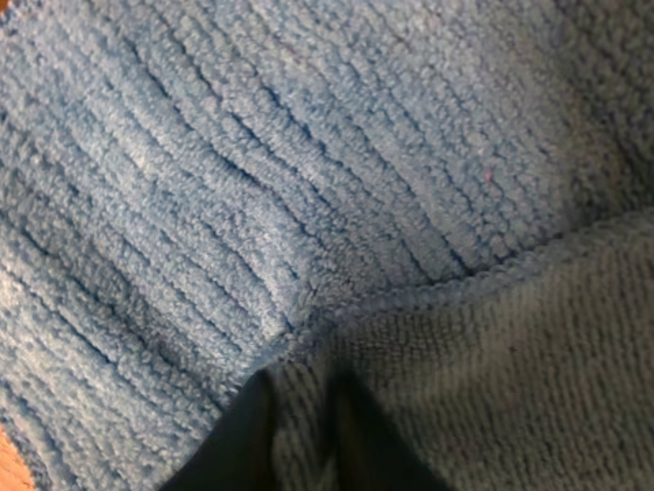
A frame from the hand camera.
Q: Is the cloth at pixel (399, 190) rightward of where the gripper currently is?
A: yes
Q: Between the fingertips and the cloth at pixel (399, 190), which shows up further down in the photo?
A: the fingertips
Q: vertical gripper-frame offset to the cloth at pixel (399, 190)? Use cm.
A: up by 4.4cm
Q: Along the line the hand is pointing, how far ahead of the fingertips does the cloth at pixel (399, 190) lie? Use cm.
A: roughly 1.4cm
